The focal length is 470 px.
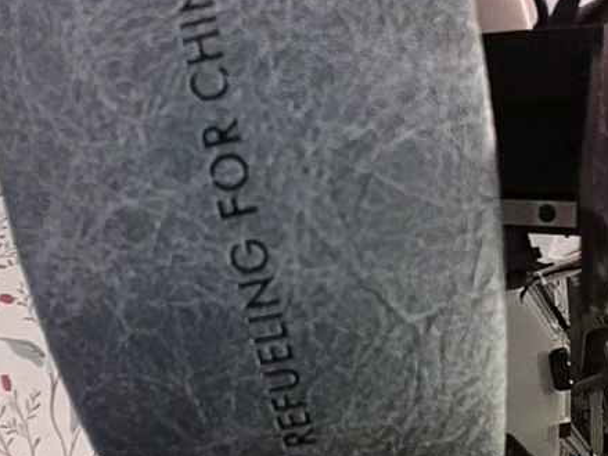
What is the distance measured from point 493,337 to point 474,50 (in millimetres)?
37

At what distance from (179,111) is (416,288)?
0.116 feet

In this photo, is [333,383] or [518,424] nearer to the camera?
[333,383]

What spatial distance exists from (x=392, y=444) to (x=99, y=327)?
44mm

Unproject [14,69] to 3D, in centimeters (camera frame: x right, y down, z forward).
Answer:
(-3.6, -1.9, 4.9)

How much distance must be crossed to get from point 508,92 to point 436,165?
0.081 meters

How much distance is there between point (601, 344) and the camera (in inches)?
79.35

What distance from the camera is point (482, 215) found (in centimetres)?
5.5

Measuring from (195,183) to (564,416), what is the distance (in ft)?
3.182

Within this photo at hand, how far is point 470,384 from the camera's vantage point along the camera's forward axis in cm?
6.1

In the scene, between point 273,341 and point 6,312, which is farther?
point 6,312

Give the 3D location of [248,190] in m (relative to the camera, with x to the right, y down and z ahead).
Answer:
(-0.006, -0.004, 0.054)

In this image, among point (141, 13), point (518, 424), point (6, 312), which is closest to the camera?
point (141, 13)

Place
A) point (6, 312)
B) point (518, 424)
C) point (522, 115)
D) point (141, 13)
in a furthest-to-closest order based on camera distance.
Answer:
point (518, 424), point (6, 312), point (522, 115), point (141, 13)

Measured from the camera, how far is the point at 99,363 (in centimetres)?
5.8

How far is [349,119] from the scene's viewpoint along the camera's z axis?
0.172 ft

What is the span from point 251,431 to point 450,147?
0.046 m

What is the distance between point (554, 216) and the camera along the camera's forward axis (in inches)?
5.27

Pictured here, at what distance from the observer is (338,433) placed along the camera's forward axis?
6.2cm

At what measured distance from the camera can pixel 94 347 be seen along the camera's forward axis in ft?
0.189

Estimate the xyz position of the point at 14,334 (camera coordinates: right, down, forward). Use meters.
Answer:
(-0.170, 0.062, 0.237)

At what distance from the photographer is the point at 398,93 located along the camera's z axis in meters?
0.052

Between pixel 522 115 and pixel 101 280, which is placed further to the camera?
pixel 522 115
